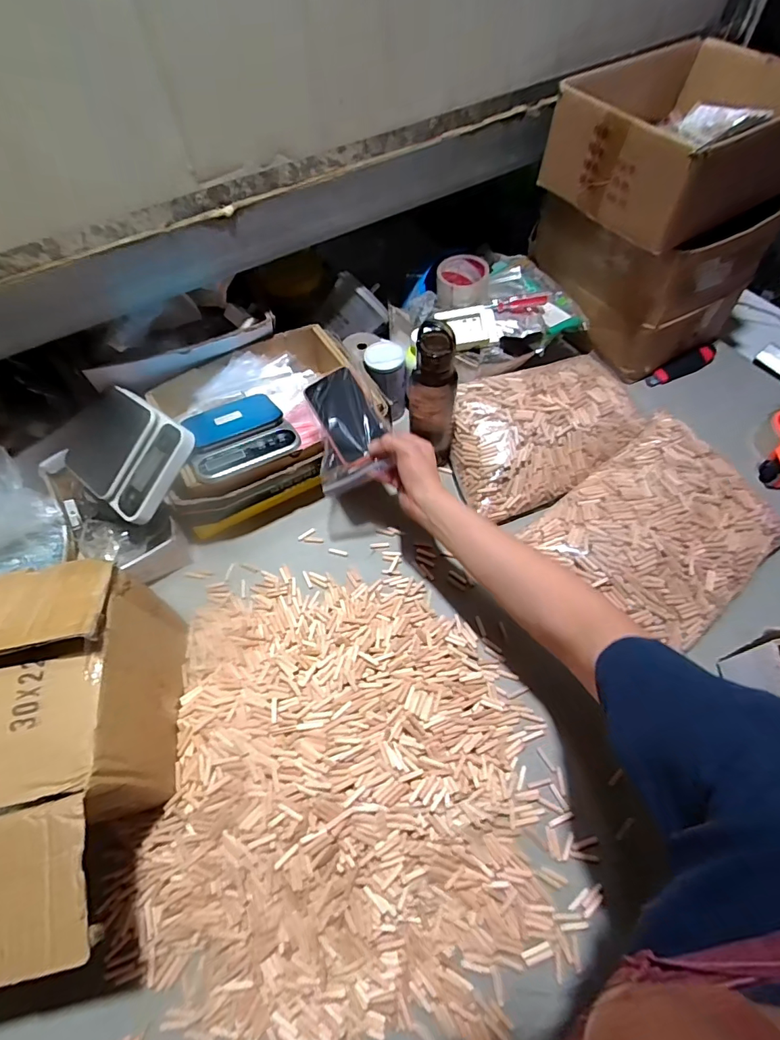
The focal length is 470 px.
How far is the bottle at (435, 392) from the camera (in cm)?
68.4
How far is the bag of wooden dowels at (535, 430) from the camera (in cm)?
74.7
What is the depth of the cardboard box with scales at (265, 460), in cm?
74.6
